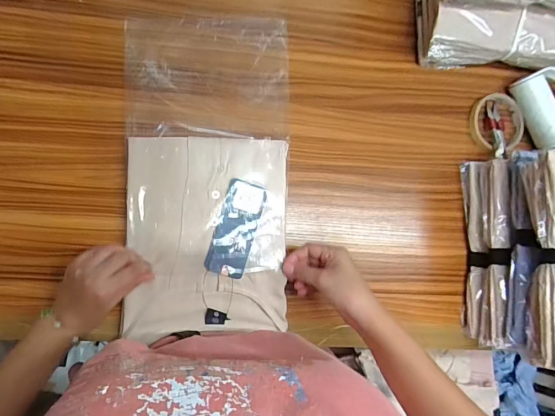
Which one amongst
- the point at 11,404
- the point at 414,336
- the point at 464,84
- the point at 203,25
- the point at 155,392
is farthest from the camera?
the point at 464,84

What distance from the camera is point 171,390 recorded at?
0.210 metres

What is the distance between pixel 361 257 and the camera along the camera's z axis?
1.737 ft

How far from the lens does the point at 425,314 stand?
0.540m

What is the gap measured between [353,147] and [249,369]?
1.254ft

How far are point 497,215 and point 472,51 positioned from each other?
9.28 inches

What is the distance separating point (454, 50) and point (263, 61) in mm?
279

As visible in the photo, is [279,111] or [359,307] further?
[279,111]

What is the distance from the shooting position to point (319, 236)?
20.32 inches

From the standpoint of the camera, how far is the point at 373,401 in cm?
23.5

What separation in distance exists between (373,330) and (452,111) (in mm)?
381

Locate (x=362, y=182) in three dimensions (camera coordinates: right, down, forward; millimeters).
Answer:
(122, -38, 545)

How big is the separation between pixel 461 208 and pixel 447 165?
68 millimetres

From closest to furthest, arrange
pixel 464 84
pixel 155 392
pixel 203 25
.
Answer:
1. pixel 155 392
2. pixel 203 25
3. pixel 464 84

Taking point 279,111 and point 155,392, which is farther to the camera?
point 279,111

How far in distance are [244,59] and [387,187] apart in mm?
279

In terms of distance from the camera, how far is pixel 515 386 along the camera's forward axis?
926 mm

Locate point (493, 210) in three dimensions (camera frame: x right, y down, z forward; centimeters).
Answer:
(29.3, 0.4, 53.9)

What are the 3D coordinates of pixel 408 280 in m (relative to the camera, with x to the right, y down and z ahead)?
(0.185, 0.105, 0.545)

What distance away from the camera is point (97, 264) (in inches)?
14.48

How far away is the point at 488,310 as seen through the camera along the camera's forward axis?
1.737 ft

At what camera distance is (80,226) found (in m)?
0.430

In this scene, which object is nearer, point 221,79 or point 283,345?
point 283,345
